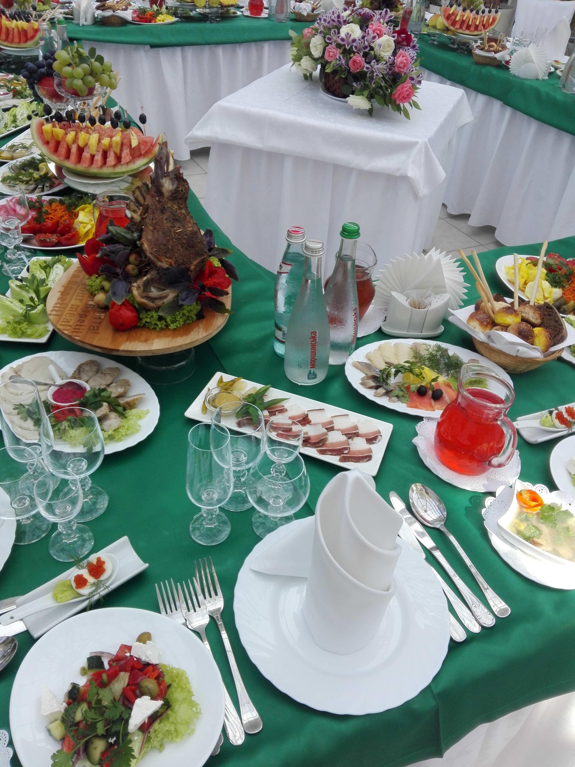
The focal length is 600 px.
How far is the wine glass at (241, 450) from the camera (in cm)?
77.8
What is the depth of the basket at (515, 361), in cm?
108.4
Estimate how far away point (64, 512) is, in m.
0.679
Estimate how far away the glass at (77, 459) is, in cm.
75.0
